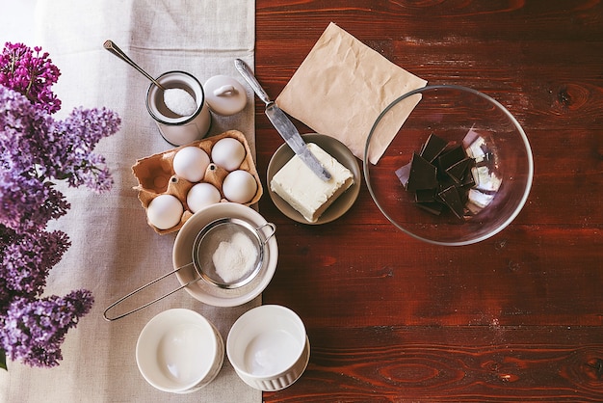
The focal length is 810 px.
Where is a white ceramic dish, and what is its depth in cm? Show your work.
Location: (212, 289)
Endpoints: (202, 209), (240, 304)
Apparent span = √((240 − 202)² + (304 − 209)²) = 102 px
Actual span ≈ 12.0 cm
Depth = focal length × actual span / apparent span = 810 × 12.0 / 102 = 95.3 cm
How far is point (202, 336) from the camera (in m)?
0.97
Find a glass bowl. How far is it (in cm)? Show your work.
Location: (452, 135)
Endpoints: (369, 135), (527, 193)
Apparent span = √((527 − 369)² + (193 − 135)²) = 168 px
Actual span ≈ 20.6 cm
Depth = focal length × actual span / apparent span = 810 × 20.6 / 168 = 99.3 cm
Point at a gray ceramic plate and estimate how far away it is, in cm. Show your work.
Location: (336, 154)
Endpoints: (268, 179), (361, 176)
Apparent span = √((361 − 268)² + (179 − 176)²) = 93 px
Actual span ≈ 11.8 cm
Depth = focal length × actual span / apparent span = 810 × 11.8 / 93 = 102.8 cm
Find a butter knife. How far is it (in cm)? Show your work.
Location: (283, 123)
Endpoints: (235, 59), (325, 179)
Apparent span = √((325 − 235)² + (179 − 59)²) = 150 px
Actual span ≈ 18.7 cm
Depth = focal length × actual span / apparent span = 810 × 18.7 / 150 = 101.0 cm
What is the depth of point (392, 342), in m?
1.00
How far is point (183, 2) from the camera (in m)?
1.08
